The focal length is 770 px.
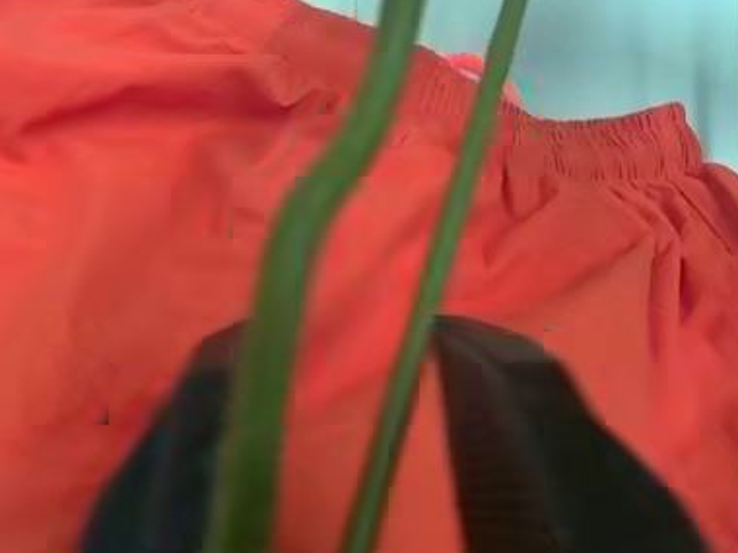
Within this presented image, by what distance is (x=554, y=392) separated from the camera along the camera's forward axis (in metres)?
0.078

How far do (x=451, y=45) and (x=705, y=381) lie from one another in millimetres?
176

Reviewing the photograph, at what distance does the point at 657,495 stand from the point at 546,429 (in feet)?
0.035

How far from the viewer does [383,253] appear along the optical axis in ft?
0.716

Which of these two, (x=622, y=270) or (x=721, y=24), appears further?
(x=721, y=24)

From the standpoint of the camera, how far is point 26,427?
0.518 feet

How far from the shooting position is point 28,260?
185 millimetres

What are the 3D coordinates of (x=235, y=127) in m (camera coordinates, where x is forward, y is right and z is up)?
(0.237, -0.042, 0.047)

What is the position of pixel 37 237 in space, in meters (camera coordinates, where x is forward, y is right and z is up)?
(0.191, -0.086, 0.010)

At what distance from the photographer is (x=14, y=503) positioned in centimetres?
14.8

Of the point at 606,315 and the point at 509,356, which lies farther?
the point at 606,315

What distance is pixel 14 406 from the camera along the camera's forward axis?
0.160 m

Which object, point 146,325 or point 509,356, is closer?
point 509,356

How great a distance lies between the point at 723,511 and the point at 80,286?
0.169 metres

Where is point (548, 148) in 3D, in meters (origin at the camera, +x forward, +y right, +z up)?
(0.271, 0.061, 0.044)

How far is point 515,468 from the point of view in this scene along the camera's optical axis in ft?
0.238

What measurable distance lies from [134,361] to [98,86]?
0.313ft

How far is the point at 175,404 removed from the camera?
0.248 ft

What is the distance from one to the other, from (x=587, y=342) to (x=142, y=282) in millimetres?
121

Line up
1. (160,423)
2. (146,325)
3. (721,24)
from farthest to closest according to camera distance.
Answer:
1. (721,24)
2. (146,325)
3. (160,423)

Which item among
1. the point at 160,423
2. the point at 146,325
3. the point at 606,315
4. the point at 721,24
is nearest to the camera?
the point at 160,423

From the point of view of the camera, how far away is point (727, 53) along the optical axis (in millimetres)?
398

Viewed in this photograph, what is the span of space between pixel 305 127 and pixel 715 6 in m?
0.294
